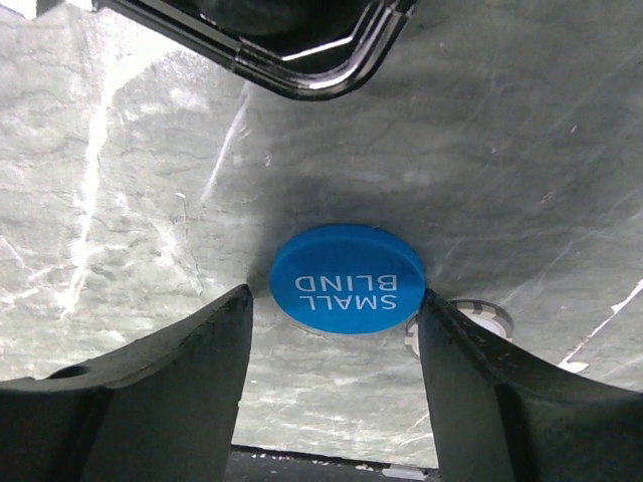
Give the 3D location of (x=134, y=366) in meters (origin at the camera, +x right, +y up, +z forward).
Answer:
(-0.034, -0.023, 0.082)

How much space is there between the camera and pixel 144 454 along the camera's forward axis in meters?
0.073

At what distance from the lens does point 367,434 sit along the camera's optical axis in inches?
9.20

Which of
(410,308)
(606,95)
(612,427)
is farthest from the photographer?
(410,308)

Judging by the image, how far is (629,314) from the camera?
0.476 ft

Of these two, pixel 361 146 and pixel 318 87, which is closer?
pixel 318 87

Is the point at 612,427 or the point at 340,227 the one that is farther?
the point at 340,227

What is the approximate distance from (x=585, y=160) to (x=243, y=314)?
0.105 meters

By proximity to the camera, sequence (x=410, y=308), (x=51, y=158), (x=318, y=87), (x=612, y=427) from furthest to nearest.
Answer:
(x=410, y=308), (x=51, y=158), (x=318, y=87), (x=612, y=427)

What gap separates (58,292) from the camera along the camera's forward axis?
0.544ft

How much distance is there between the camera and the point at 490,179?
0.369 ft

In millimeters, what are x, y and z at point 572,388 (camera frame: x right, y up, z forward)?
(39, -23, 64)

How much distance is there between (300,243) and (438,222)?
0.135ft

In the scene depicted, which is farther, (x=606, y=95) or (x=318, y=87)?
(x=606, y=95)

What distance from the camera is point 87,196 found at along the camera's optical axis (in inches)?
5.15

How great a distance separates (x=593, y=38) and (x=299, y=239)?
8.8cm

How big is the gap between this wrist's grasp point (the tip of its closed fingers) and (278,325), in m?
0.032

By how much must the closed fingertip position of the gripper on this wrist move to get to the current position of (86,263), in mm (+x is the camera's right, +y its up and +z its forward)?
(-84, 11, 3)

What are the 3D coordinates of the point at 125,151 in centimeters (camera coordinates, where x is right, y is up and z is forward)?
(-5.1, 2.4, 11.8)

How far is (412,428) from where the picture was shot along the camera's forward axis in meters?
0.224

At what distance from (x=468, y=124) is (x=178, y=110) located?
71mm

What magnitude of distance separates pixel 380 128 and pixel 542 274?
0.247ft

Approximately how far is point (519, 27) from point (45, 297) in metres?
0.178

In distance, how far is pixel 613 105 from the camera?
0.311ft

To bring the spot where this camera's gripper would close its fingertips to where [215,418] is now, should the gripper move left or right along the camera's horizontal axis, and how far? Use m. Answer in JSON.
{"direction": "left", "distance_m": 0.031}

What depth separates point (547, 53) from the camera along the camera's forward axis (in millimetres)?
89

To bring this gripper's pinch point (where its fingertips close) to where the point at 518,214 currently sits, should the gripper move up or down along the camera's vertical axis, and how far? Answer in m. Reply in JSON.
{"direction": "up", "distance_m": 0.026}
